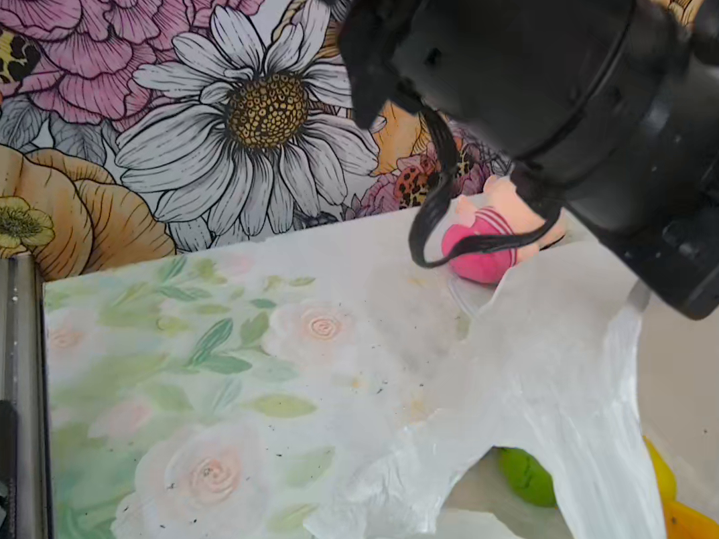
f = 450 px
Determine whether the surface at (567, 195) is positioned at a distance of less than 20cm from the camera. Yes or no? yes
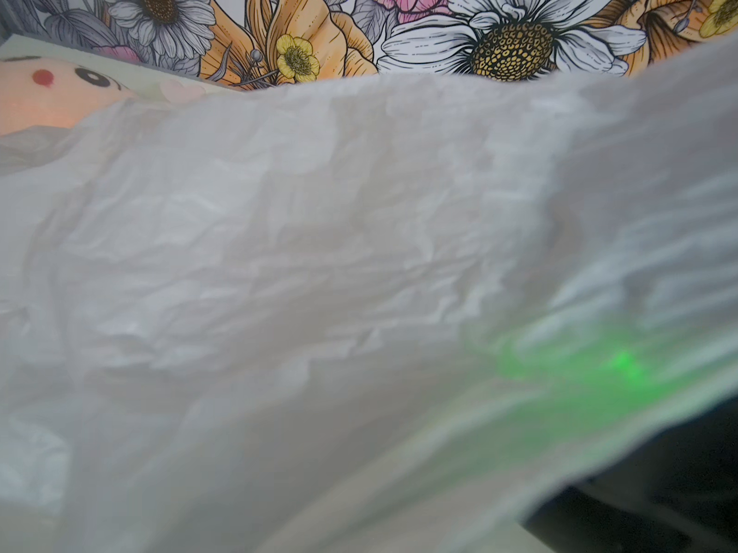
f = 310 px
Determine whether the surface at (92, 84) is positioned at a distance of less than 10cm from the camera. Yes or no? no
